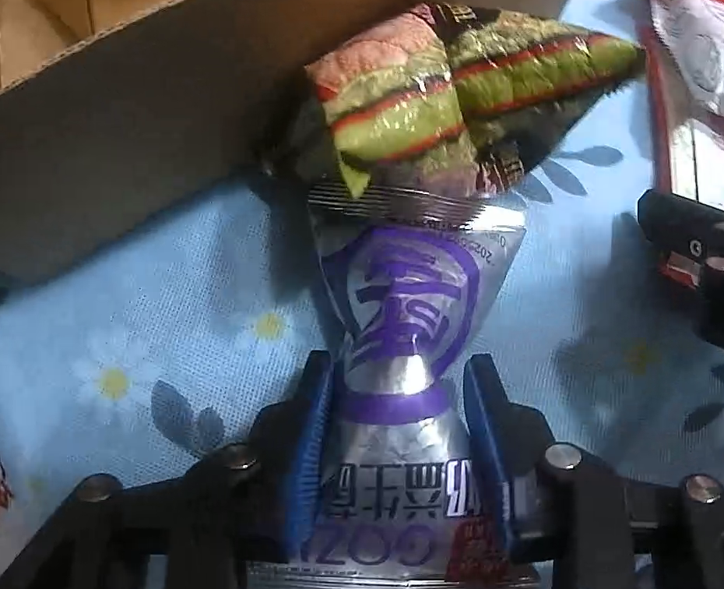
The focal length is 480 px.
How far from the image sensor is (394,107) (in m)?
0.092

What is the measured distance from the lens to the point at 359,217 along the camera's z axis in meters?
0.103

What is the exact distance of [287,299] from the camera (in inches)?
5.69

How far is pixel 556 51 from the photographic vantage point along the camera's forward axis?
9.2cm

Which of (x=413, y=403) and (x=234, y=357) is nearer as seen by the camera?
(x=413, y=403)

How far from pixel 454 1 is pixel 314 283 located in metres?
0.092

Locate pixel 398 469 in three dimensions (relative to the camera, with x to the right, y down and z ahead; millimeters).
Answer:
(6, 31, 81)

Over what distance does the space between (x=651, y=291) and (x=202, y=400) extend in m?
0.153

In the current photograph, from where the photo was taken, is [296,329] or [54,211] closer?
[54,211]

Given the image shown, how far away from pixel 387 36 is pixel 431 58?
0.46 inches

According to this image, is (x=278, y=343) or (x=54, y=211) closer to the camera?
(x=54, y=211)

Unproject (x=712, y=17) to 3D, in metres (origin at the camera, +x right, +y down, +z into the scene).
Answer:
(0.141, -0.108, 0.130)

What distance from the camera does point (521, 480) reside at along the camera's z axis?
0.073m

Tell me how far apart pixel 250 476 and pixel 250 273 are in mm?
80

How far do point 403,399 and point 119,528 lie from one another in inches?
2.14

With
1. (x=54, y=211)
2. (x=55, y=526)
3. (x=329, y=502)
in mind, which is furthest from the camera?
(x=54, y=211)

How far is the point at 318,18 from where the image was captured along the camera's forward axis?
9.3cm

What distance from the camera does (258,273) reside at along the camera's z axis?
146mm

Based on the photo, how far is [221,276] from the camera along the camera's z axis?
0.146 meters

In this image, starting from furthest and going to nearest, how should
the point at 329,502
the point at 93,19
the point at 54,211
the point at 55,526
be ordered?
1. the point at 93,19
2. the point at 54,211
3. the point at 329,502
4. the point at 55,526

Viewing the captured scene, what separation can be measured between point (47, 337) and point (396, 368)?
124 millimetres

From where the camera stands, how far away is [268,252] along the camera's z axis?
148 mm

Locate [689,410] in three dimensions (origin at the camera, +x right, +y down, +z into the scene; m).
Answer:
(0.113, 0.044, 0.137)
